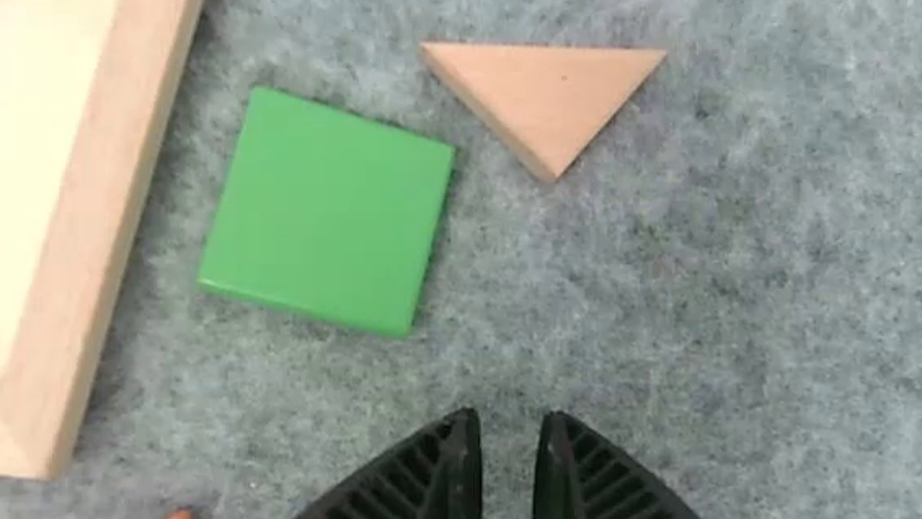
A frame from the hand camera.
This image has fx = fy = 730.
The real width of the green square is roughly 3.3 cm.
